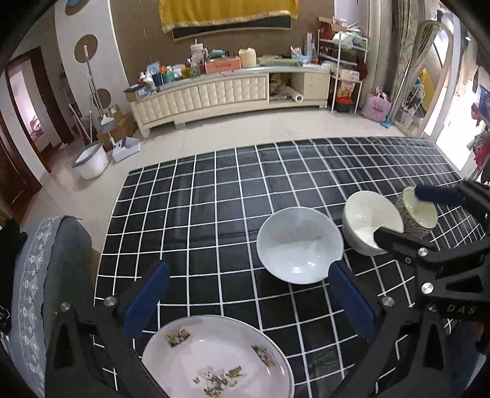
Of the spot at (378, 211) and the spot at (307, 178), the spot at (307, 178) is lower.
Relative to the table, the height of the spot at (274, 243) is 0.030 m.
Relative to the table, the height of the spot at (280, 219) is 0.047 m.
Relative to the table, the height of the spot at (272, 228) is 0.043 m.
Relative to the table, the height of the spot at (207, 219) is 0.000 m.
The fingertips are 0.145 m off the table.
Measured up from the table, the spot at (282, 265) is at 0.016 m.
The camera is 0.270 m above the table.
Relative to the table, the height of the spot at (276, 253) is 0.024 m.
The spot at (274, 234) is 0.037 m above the table.
